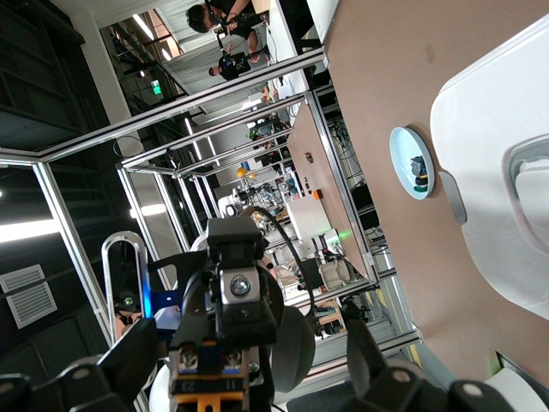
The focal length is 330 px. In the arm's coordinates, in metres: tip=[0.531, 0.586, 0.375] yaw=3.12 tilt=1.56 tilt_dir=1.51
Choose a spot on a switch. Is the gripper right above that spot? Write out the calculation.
Switch: at (211, 378)
Where the gripper would land: (254, 328)
Gap right in the picture ≈ 0.015 m (measured in the arm's xy plane; from this camera angle, the point appears left of the landing spot)
Gap up in the picture ≈ 0.004 m
Picture right, in the arm's axes = (cos(yaw), sin(yaw)) = (cos(3.12), sin(3.12)) = (-1.000, 0.022)
Picture up, in the arm's axes = (-sin(yaw), cos(yaw)) = (-0.022, -1.000)
Move = gap right × picture right + gap up × picture up = 0.015 × (-1.000, 0.022) + 0.004 × (-0.022, -1.000) = (-0.015, -0.004) m
Target = tip + move = (0.531, 0.586) + (-0.015, -0.004) = (0.516, 0.582) m
Distance to move = √((-0.015)² + (-0.004)²) = 0.016 m
Lined up (within 0.02 m)? 0.016 < 0.02, so yes
